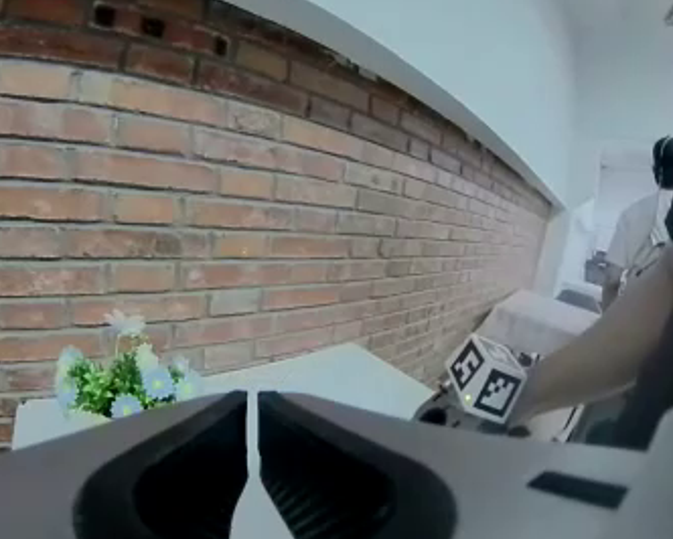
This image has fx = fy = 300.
Which of the surface at x=185, y=59 and the surface at x=351, y=424 is the camera farther from?
surface at x=185, y=59
distance from camera to the surface at x=153, y=82 (cm)? Leave out the unit.
35.4
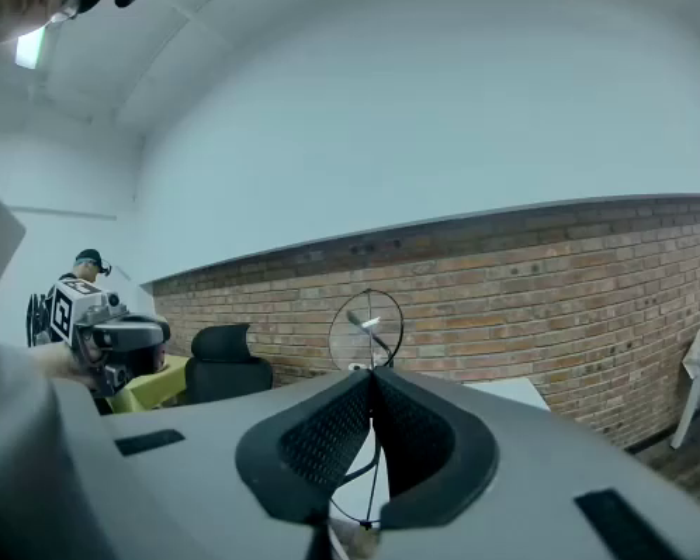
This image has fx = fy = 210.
Which of the surface at x=307, y=363 and the surface at x=474, y=273 is the camera farther from?
surface at x=307, y=363
distance from camera to the surface at x=447, y=291 (cm)? Leave out the unit.
78.9
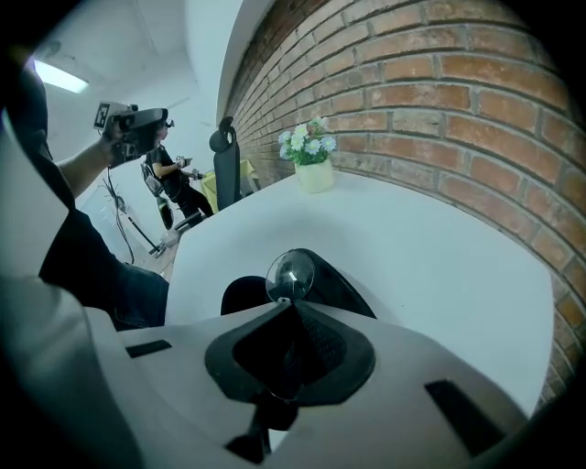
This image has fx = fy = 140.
Which of the surface at x=398, y=249 and the surface at x=215, y=199 is the camera farther from?
surface at x=215, y=199
distance from camera to the surface at x=274, y=171 (cm)? Leave out the unit.
105.6
